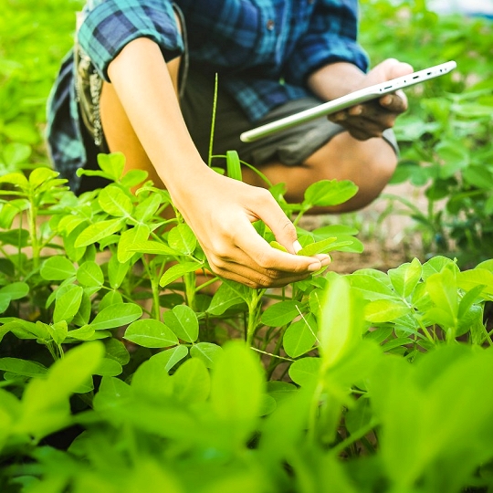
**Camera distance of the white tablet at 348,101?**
Somewhere near 87.4 centimeters.

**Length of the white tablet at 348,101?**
Around 23.0 centimeters long.

